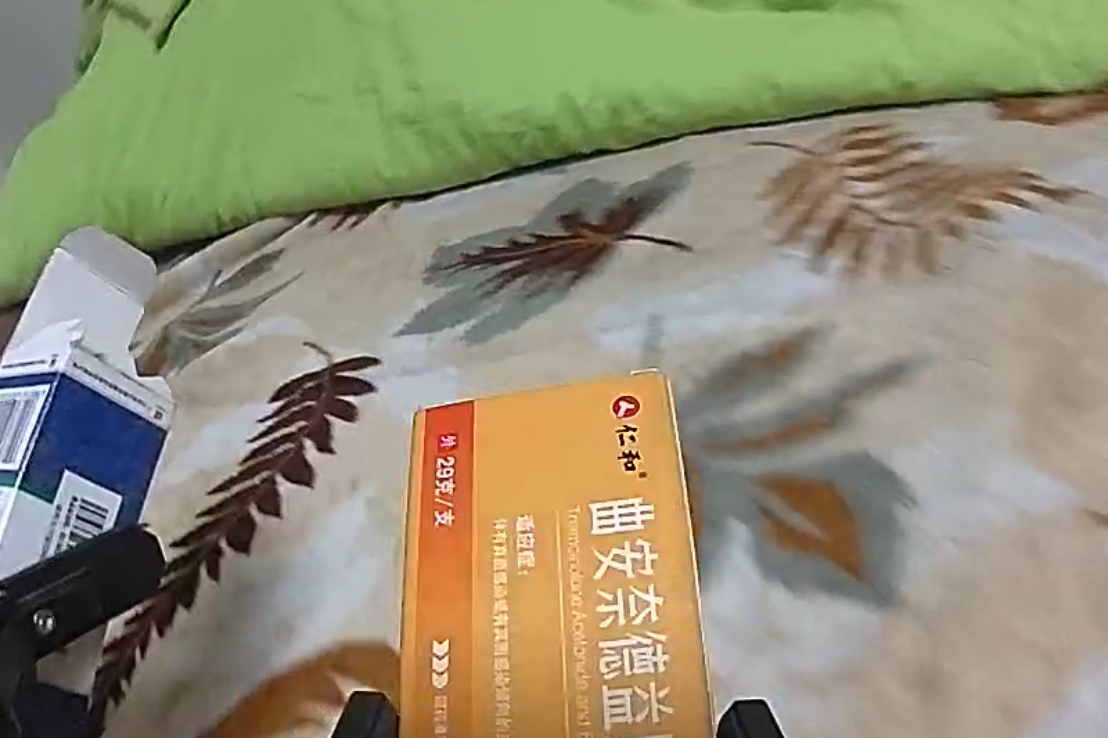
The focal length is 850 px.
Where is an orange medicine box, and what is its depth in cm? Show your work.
Location: (556, 621)
Opposite edges: (401, 731), (710, 702)
Size in pixels = sqrt((710 - 401)^2 + (731 - 702)^2) = 310 px
Real size ≈ 4.4 cm
Distance from the camera = focal length * real size / size in pixels = 850 * 4.4 / 310 = 12.1 cm
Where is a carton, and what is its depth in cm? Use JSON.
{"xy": [57, 441], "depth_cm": 16.6}
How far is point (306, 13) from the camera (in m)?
0.509
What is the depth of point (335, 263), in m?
0.499
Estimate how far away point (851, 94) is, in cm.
41.4
